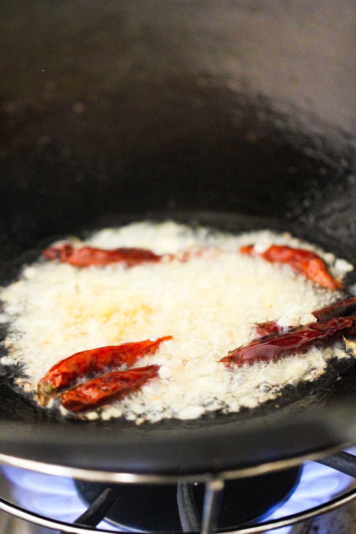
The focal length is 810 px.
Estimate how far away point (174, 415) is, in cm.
34.7
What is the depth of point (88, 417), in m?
0.344
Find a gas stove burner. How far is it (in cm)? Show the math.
Position in the image: (190, 501)
Endpoints: (86, 503), (291, 493)
Apparent size = √((291 − 86)² + (503 − 493)²) = 205 px
Real size ≈ 9.1 cm
Distance = focal length × real size / apparent size = 810 × 9.1 / 205 = 36.0 cm
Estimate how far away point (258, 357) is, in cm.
36.5
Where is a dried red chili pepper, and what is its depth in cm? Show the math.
Position in the image: (93, 364)
Endpoints: (37, 386), (171, 336)
Apparent size = √((171 − 37)² + (386 − 336)²) = 143 px
Real size ≈ 6.3 cm
Distance = focal length × real size / apparent size = 810 × 6.3 / 143 = 35.7 cm
